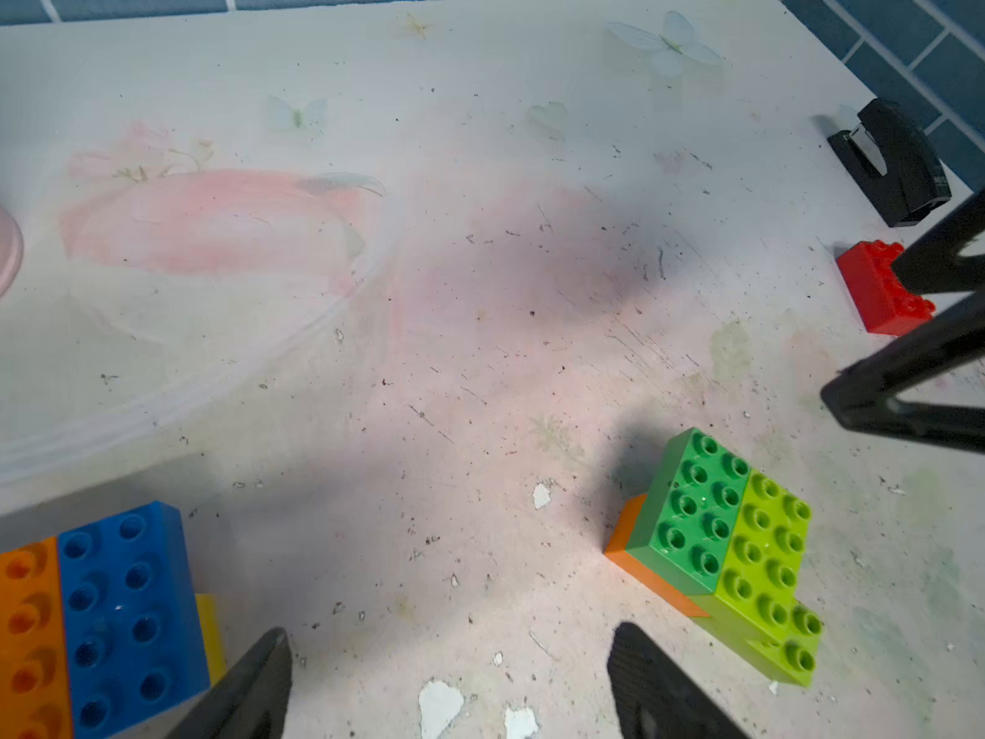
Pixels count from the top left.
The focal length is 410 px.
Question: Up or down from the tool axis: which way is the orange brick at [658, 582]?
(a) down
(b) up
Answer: a

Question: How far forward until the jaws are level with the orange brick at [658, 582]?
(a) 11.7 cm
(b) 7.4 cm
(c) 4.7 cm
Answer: b

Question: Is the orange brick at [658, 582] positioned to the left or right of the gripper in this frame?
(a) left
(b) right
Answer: b

